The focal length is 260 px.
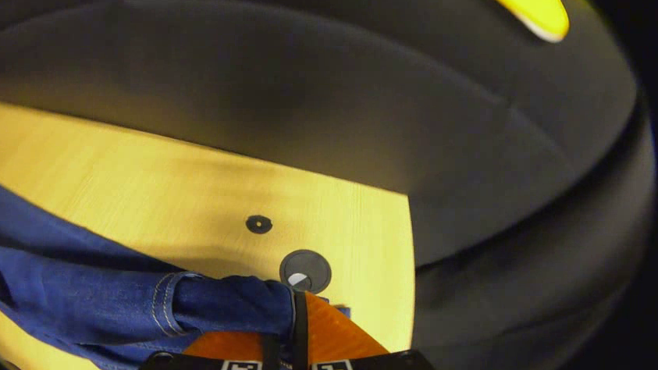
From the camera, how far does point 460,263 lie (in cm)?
52.8

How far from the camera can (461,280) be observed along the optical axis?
0.510 m

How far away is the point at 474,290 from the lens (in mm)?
475

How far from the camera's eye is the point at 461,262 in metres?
0.526

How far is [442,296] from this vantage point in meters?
0.518

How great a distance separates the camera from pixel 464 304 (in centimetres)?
47.3
